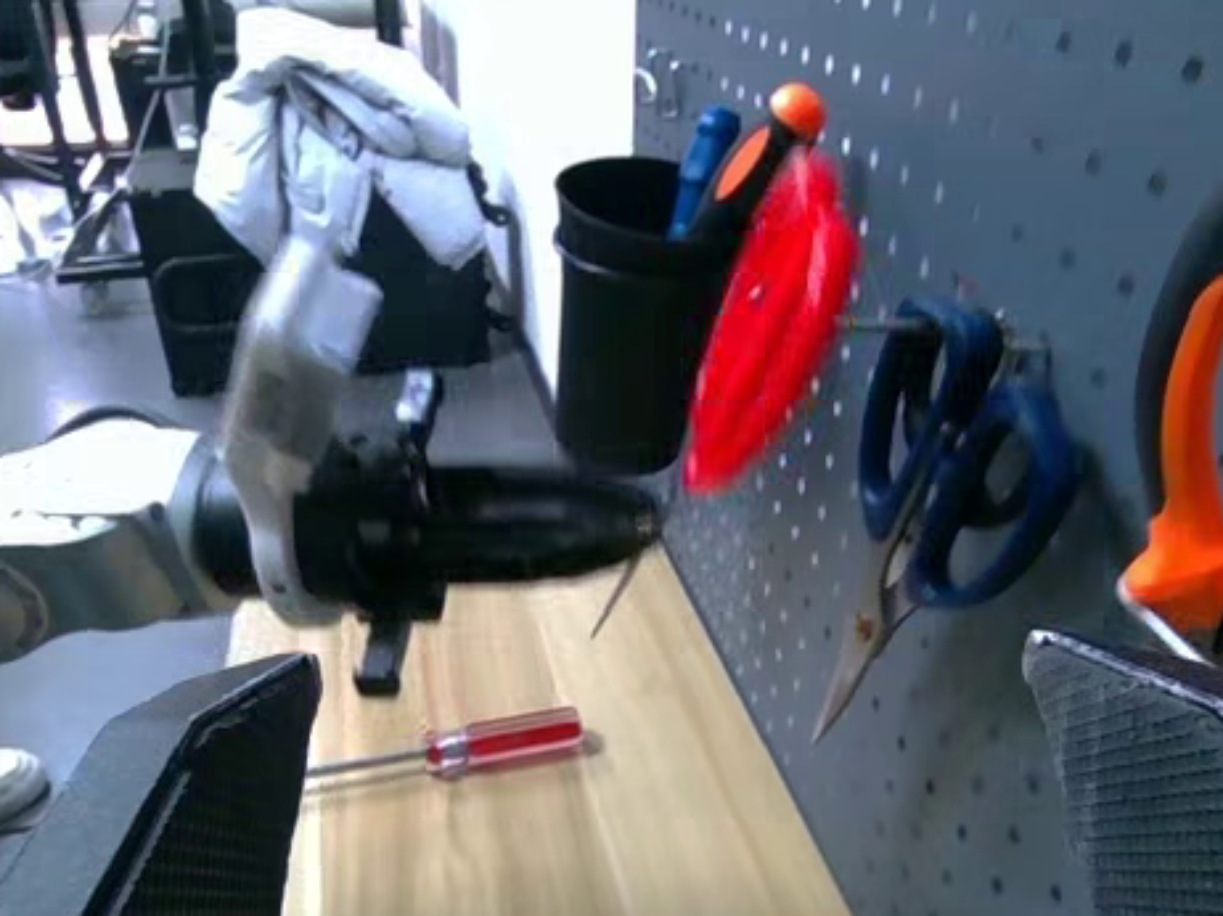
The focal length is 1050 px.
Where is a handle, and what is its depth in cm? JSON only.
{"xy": [1023, 411], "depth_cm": 28.2}
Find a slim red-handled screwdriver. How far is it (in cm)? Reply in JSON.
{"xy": [475, 745], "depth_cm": 55.8}
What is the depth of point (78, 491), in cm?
35.1
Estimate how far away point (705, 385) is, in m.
0.36
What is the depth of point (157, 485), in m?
0.35
